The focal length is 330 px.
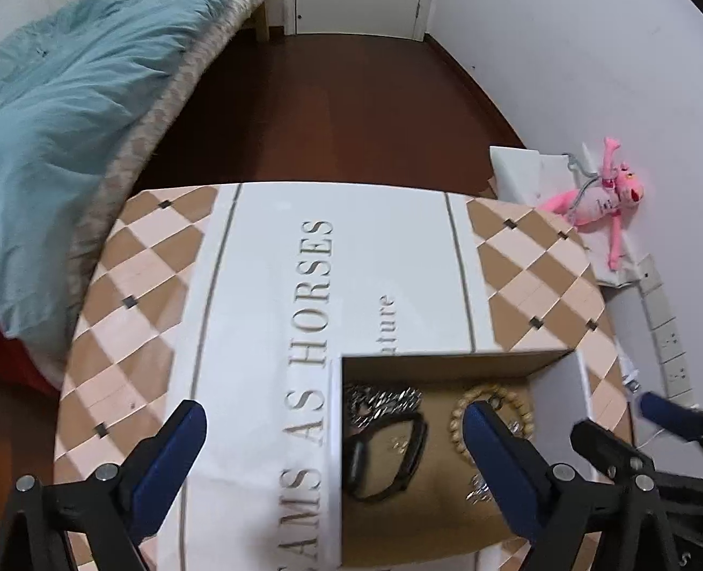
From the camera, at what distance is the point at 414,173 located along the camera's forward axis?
3.447 ft

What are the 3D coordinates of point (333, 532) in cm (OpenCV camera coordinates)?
(-0.7, 12.3, 13.1)

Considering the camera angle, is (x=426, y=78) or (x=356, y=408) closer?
(x=356, y=408)

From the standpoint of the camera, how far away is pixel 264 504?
190mm

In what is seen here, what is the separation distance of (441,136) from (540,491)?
133.3cm

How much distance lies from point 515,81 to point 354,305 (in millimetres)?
1342

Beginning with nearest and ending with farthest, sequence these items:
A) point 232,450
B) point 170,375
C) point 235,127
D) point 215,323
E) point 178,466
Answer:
point 178,466 → point 232,450 → point 170,375 → point 215,323 → point 235,127

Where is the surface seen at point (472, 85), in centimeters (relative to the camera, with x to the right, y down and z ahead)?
(62.9, -103.1, 138.5)

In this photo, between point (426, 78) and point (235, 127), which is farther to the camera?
point (426, 78)

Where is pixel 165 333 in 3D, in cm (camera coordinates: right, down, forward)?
(-15.8, 3.9, 24.5)

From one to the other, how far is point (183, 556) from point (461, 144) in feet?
4.570

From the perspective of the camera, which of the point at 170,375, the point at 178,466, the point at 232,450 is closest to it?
the point at 178,466

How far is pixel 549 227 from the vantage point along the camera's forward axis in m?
0.351

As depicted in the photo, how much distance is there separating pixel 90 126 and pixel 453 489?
0.535 m

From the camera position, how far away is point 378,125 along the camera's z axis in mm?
1173

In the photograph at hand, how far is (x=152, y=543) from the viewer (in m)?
0.157

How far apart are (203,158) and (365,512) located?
1.144m

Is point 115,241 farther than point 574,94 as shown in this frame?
No

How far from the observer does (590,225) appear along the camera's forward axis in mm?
711

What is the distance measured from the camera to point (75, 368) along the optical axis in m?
0.215

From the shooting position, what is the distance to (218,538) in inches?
6.72

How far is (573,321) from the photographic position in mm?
290

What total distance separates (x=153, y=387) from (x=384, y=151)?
1.069m
